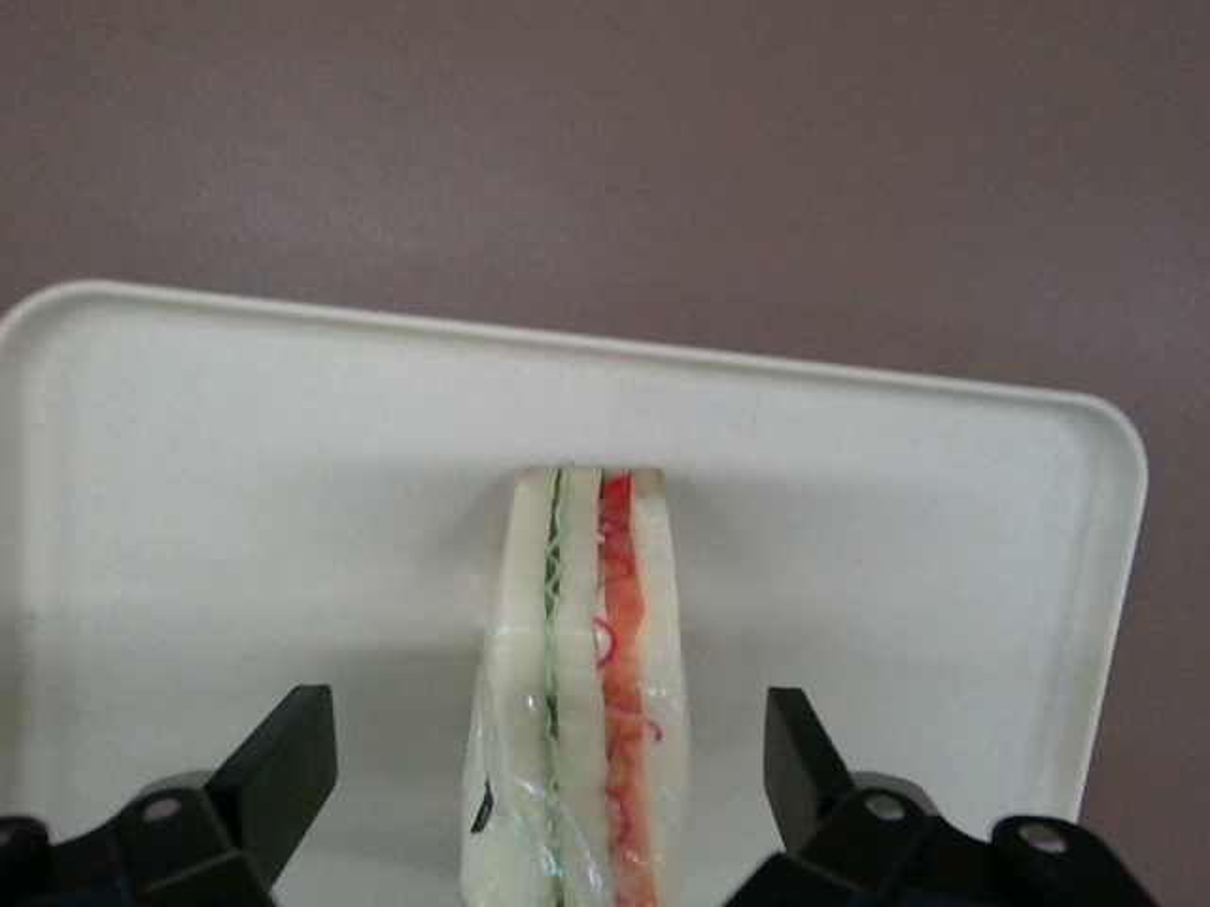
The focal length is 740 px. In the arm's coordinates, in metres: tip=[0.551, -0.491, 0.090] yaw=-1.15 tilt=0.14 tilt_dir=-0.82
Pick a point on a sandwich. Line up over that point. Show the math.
Sandwich: at (579, 688)
Spot straight below the gripper: (551, 666)
Offset right in the picture ≈ 0.006 m
Offset up in the picture ≈ -0.005 m
Picture right, in the arm's axes = (cos(yaw), sin(yaw)) = (cos(-1.15), sin(-1.15)) = (0.408, -0.913)
Picture up, in the arm's axes = (-sin(yaw), cos(yaw)) = (0.913, 0.408)
Move = offset right × picture right + offset up × picture up = 0.006 × (0.408, -0.913) + (-0.005) × (0.913, 0.408) = (-0.002, -0.008) m
Target = tip + move = (0.551, -0.491) + (-0.002, -0.008) = (0.549, -0.499) m
Distance to move = √((-0.002)² + (-0.008)²) = 0.008 m
Lined up before the move (within 0.02 m)? 0.008 < 0.02, so yes
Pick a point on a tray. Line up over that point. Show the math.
Tray: at (227, 494)
Spot straight below the gripper: (551, 666)
Offset right in the picture ≈ -0.097 m
Offset up in the picture ≈ 0.036 m
Picture right, in the arm's axes = (cos(yaw), sin(yaw)) = (cos(-1.15), sin(-1.15)) = (0.408, -0.913)
Picture up, in the arm's axes = (-sin(yaw), cos(yaw)) = (0.913, 0.408)
Move = offset right × picture right + offset up × picture up = -0.097 × (0.408, -0.913) + 0.036 × (0.913, 0.408) = (-0.007, 0.103) m
Target = tip + move = (0.551, -0.491) + (-0.007, 0.103) = (0.544, -0.388) m
Distance to move = √((-0.007)² + 0.103²) = 0.103 m
Lined up before the move (within 0.02 m)? 0.103 ≥ 0.02, so no
